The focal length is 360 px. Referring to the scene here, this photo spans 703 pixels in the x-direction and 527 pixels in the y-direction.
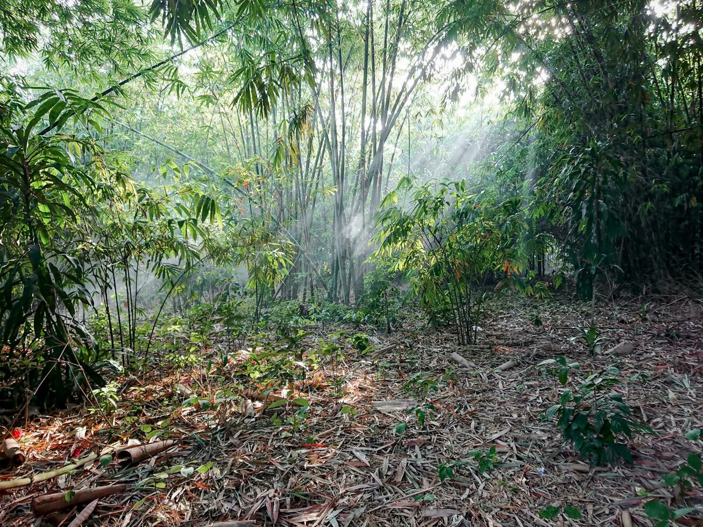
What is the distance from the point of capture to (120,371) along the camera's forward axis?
63.9 inches

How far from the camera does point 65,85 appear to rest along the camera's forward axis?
17.1 ft

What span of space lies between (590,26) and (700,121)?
0.95 metres

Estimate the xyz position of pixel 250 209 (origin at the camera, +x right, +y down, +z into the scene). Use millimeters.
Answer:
(-866, -466, 3074)

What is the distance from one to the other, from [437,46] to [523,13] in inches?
26.2

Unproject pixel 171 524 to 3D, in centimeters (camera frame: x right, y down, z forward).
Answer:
(-44, 64, 88)

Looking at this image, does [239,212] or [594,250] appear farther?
[239,212]

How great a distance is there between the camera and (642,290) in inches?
104

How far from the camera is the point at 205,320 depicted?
2.23m

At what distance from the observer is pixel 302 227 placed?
14.1 ft

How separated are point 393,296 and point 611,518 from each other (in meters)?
2.58

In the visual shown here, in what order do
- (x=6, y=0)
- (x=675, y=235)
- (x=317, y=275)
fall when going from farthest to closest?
1. (x=317, y=275)
2. (x=675, y=235)
3. (x=6, y=0)

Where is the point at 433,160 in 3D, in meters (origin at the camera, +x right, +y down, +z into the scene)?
(1.98, -2.48, 8.60)

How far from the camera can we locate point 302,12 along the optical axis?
7.09 ft

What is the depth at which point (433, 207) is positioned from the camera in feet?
6.53

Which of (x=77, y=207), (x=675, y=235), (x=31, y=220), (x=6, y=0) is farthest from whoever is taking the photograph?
(x=675, y=235)

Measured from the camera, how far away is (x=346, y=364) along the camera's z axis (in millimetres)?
1989

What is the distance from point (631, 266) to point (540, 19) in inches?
76.7

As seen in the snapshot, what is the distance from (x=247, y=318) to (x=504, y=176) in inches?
129

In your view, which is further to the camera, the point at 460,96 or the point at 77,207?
the point at 460,96

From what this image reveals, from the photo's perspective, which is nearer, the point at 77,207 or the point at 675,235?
the point at 77,207

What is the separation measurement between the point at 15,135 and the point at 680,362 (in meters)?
2.88

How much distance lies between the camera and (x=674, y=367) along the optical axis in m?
1.59
